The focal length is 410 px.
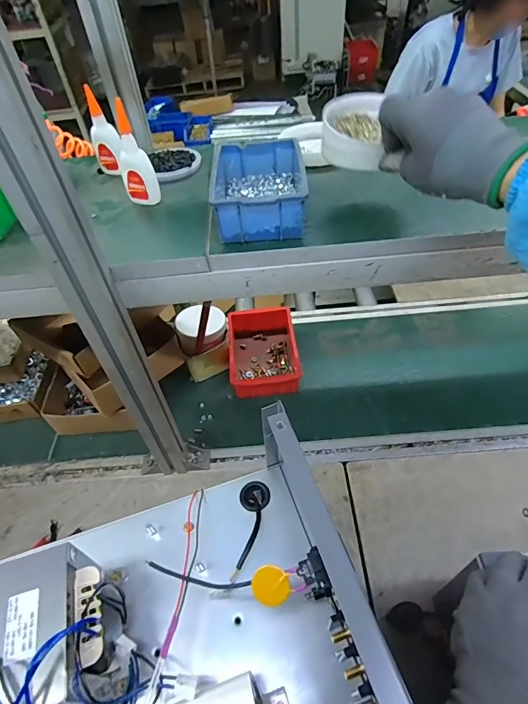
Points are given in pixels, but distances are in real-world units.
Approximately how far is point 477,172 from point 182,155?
1.323 feet

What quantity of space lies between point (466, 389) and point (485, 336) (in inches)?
5.40

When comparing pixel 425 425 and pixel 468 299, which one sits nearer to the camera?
pixel 425 425

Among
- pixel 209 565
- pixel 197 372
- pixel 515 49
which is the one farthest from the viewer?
pixel 515 49

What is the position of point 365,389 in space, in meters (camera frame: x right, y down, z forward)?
(0.193, 0.071, 0.776)

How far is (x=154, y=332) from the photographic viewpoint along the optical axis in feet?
2.447

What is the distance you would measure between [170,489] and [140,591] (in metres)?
0.310

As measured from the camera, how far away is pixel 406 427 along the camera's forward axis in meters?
0.733

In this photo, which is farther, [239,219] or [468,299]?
[468,299]

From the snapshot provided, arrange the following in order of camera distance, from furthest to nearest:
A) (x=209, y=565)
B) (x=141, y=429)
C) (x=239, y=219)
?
(x=141, y=429), (x=239, y=219), (x=209, y=565)

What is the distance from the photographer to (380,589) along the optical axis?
55.4 centimetres

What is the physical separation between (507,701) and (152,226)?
0.512 meters

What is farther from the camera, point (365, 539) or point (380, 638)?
point (365, 539)

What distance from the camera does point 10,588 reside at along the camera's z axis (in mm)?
290

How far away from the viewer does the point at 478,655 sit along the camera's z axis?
24.8 cm

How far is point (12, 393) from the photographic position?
2.509ft

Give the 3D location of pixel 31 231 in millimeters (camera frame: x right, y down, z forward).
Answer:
(-200, -104, 350)

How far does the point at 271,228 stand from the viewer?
42.4cm

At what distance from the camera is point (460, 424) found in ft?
2.399

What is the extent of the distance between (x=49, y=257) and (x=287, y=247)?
0.230 metres

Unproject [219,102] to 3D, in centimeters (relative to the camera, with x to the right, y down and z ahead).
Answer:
(-17.5, -97.6, 158.9)

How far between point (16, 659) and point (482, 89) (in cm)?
164.2

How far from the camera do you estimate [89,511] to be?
2.152ft
